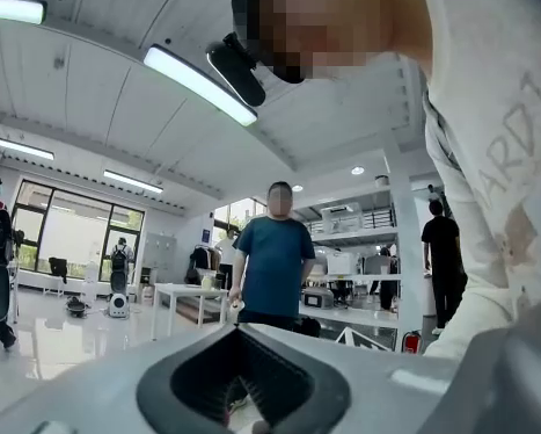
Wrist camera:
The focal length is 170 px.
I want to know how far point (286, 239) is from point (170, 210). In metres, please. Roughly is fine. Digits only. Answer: 4.5
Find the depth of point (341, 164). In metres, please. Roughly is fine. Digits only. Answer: 2.6
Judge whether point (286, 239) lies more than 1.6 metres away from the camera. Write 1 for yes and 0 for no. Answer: 0
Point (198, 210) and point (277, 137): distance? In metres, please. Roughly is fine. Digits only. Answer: 3.3
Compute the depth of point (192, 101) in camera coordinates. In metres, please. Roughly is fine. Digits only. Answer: 1.8
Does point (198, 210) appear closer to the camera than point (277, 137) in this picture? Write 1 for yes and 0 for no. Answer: 0
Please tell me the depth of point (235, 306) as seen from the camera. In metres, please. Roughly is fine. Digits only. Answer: 1.0
